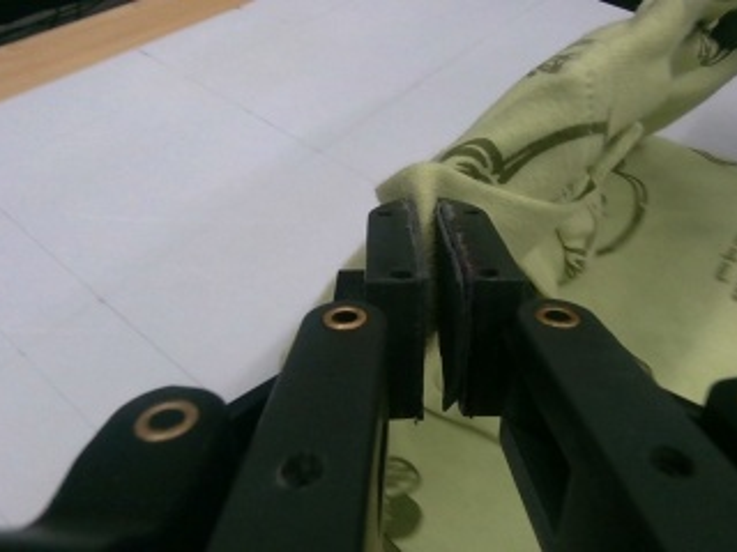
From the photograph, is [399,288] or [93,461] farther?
[399,288]

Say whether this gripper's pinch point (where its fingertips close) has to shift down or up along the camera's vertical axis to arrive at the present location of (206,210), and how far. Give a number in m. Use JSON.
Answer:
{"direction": "up", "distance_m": 0.025}

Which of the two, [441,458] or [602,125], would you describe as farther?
[441,458]

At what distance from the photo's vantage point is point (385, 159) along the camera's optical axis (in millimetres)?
252

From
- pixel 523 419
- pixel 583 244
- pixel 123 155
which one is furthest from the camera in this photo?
pixel 123 155

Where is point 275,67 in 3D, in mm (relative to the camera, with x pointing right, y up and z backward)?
(-56, 125, -303)

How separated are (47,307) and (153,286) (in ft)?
0.123

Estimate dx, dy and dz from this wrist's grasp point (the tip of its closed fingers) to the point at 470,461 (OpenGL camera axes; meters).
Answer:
(0.021, -0.063, -0.047)

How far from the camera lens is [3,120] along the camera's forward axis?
0.264m

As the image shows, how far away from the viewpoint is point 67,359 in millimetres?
179

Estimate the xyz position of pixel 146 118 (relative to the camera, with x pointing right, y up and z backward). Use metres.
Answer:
(-0.116, 0.083, -0.269)

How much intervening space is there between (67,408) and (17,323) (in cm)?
4.4

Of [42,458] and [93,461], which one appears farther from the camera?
[42,458]

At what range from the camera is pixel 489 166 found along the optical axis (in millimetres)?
111

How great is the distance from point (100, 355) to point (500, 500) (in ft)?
0.470

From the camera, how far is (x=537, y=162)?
0.379ft

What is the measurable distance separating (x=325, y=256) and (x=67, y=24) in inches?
12.08

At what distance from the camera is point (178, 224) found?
0.222 m

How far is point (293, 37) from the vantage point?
1.076ft

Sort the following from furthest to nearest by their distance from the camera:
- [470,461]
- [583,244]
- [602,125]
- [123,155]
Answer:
[123,155] > [583,244] > [470,461] > [602,125]

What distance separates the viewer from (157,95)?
28.2 cm

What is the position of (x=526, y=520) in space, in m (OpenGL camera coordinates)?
(0.047, -0.073, -0.146)

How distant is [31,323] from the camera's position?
189mm

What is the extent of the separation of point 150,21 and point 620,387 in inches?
15.84

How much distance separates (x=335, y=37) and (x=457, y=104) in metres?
0.103

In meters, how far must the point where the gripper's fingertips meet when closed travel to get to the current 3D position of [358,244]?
0.111

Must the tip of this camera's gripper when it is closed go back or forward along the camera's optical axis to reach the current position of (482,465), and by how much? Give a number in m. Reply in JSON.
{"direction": "forward", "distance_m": 0.046}
